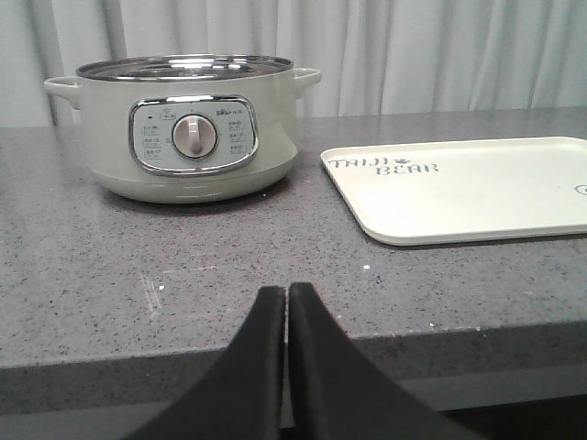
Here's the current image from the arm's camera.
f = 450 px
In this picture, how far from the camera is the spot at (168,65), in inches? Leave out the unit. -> 24.1
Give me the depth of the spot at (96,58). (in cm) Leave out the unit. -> 81.3
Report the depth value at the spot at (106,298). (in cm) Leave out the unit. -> 33.2
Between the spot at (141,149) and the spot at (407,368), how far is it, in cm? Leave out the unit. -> 29.5
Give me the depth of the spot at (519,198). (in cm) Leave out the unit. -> 47.4
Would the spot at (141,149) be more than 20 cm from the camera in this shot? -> yes
